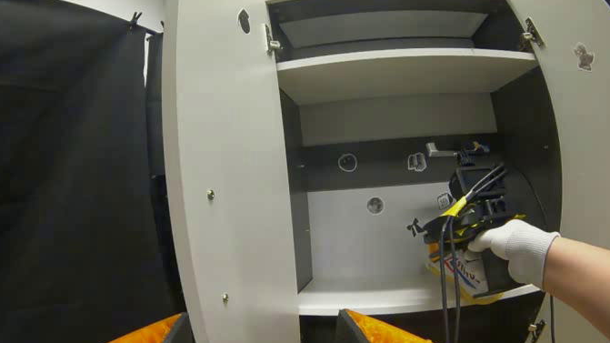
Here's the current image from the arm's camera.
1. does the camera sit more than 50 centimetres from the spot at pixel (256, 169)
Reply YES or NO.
NO
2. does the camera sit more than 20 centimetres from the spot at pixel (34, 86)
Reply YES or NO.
YES
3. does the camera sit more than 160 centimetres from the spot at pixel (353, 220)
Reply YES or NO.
NO
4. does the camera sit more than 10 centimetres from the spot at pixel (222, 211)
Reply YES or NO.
YES
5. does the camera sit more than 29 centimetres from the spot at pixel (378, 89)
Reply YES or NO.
YES
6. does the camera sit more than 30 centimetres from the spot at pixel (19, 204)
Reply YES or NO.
YES
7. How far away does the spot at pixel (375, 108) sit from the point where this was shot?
That's 65.8 centimetres.
